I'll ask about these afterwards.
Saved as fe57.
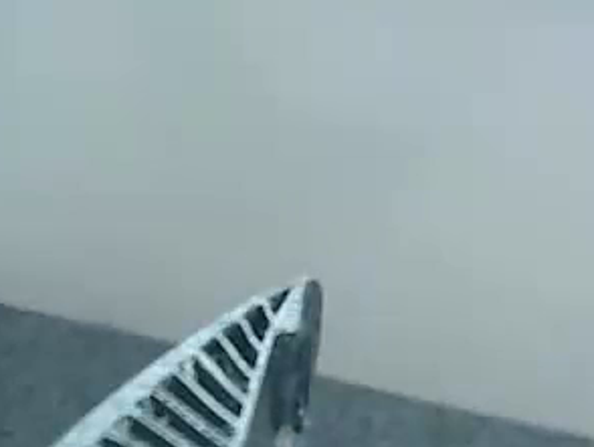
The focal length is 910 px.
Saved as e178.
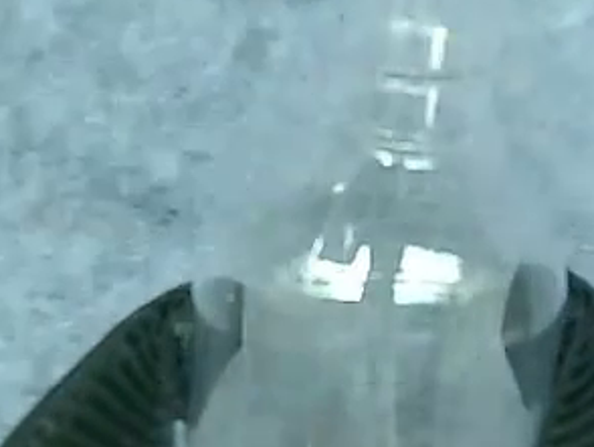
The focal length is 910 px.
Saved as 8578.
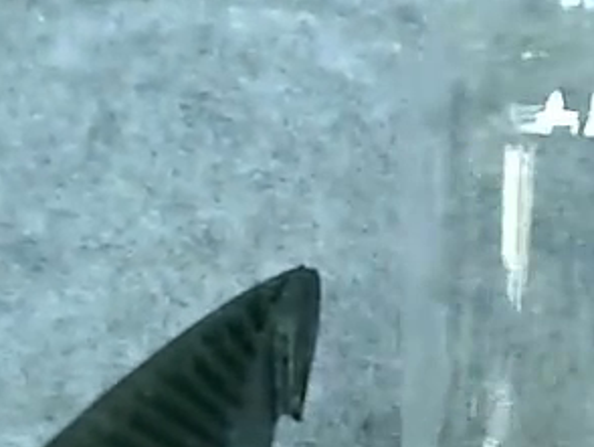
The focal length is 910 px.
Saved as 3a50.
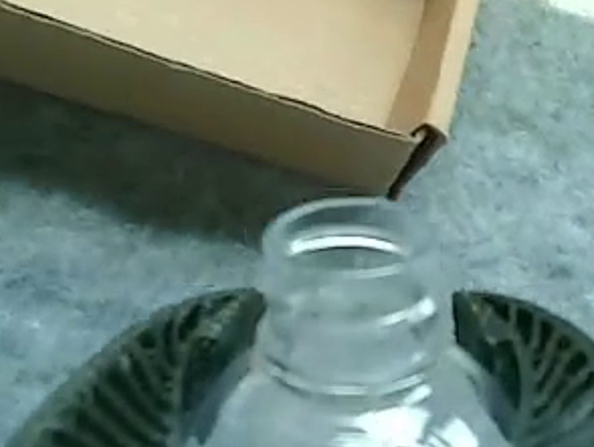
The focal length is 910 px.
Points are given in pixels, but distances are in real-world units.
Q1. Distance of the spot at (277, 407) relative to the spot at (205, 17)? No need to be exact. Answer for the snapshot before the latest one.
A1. approx. 0.06 m

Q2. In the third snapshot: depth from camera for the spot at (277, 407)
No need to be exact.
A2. approx. 0.11 m

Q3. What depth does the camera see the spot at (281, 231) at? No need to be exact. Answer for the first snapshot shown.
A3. approx. 0.35 m

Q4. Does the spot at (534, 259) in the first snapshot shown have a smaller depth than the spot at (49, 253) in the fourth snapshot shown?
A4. no

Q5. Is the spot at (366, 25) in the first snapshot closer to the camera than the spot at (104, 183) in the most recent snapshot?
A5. no

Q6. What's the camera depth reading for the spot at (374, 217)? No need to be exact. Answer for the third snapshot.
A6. approx. 0.14 m

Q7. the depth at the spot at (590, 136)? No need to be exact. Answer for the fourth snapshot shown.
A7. approx. 0.25 m

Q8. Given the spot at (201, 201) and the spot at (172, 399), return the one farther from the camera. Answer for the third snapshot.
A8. the spot at (201, 201)

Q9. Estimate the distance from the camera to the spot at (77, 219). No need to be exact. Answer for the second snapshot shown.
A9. approx. 0.13 m

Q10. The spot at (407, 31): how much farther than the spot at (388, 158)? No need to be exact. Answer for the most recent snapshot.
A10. approx. 0.04 m

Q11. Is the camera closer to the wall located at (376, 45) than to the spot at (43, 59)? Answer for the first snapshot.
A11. yes

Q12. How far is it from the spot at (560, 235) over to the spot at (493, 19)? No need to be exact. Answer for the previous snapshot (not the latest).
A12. approx. 0.04 m

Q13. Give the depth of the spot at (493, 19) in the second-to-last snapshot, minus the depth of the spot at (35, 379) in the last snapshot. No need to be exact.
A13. -0.08 m

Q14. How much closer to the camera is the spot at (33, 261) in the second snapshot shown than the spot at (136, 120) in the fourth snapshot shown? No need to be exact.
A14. 0.10 m

